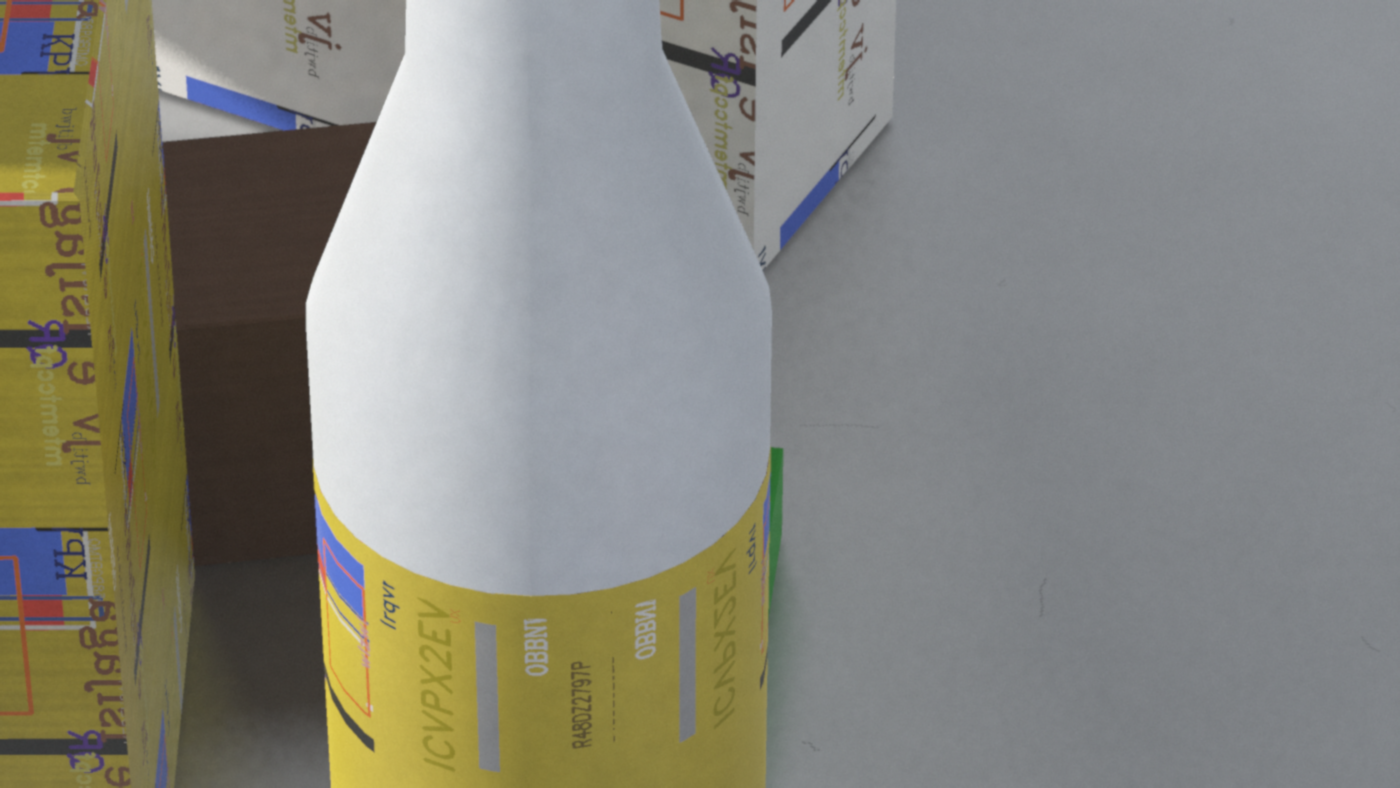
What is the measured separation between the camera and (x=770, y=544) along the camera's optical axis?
33.11 inches

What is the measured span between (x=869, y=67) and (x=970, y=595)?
12.1cm

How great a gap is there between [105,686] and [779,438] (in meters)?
0.178

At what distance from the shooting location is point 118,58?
28.99 inches

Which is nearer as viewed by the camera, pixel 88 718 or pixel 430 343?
pixel 430 343

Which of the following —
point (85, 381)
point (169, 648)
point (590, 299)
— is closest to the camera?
point (590, 299)

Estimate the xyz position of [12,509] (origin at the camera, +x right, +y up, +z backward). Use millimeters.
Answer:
(-92, -16, -718)

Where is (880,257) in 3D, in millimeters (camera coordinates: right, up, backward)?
(31, 24, -923)

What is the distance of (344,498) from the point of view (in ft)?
2.256

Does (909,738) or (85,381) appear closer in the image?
(85,381)

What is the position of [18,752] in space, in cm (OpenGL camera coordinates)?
(-9.5, -5.0, -74.6)

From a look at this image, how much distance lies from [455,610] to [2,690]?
0.283 ft

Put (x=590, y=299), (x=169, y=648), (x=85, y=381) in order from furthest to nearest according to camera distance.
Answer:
(x=169, y=648) > (x=85, y=381) > (x=590, y=299)

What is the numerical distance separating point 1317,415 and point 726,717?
209 millimetres

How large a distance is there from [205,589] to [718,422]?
198mm

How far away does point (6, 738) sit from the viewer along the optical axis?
74.5cm

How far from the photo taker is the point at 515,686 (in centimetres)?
69.0

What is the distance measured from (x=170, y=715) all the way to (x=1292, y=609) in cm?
18.0

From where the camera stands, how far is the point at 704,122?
2.953 ft

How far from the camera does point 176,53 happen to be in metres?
0.952

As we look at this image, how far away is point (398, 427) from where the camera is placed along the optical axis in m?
0.670

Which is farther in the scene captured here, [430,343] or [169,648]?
[169,648]

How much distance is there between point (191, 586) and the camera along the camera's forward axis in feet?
2.790
